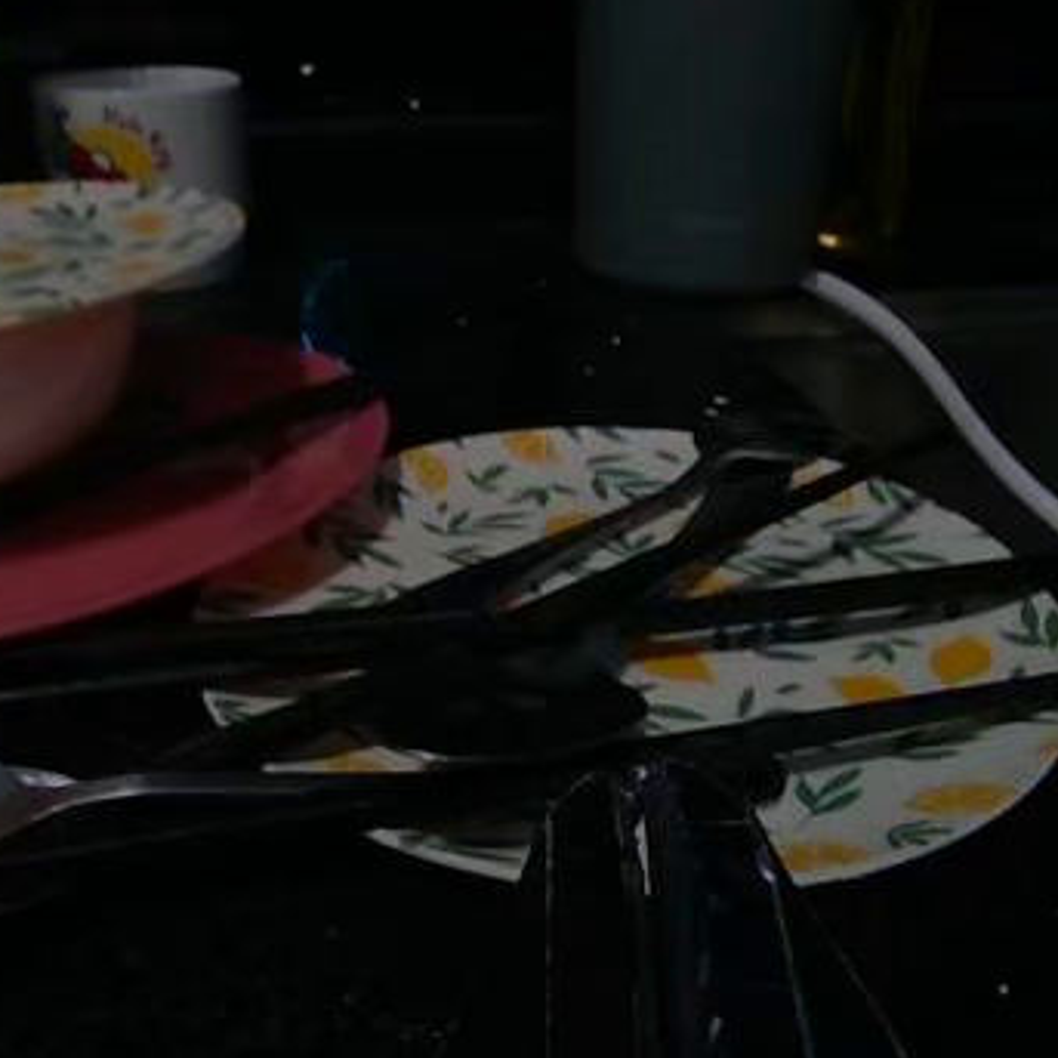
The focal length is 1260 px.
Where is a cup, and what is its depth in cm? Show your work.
Pixel: (146, 124)
Edge pixels: (41, 135), (242, 135)
Span in pixels = 242 - 41 = 201 px
True span: about 7.7 cm
Depth = focal length * true span / span in pixels = 1260 * 7.7 / 201 = 48.3 cm
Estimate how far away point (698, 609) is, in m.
0.283
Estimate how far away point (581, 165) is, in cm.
54.1
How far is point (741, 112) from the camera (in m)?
0.500
